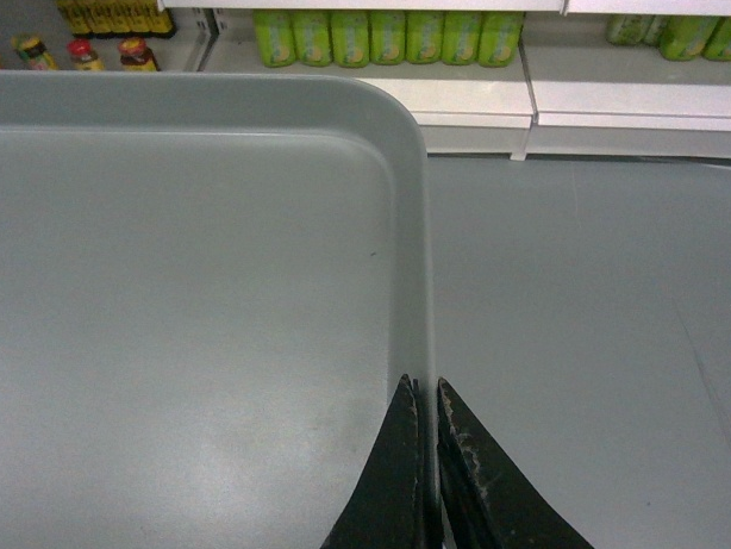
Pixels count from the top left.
1. Which has the larger distance to the camera, the point at column 174, row 347 or the point at column 685, row 376?
point at column 685, row 376
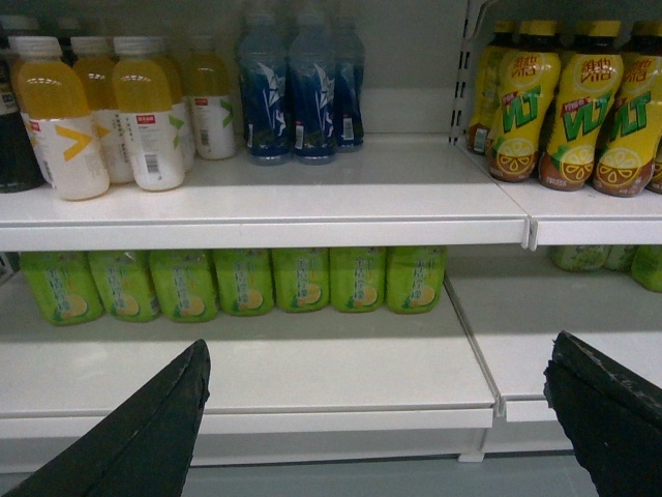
2. Which has the larger distance to the camera, the point at column 451, row 350 or the point at column 203, row 194?
point at column 451, row 350
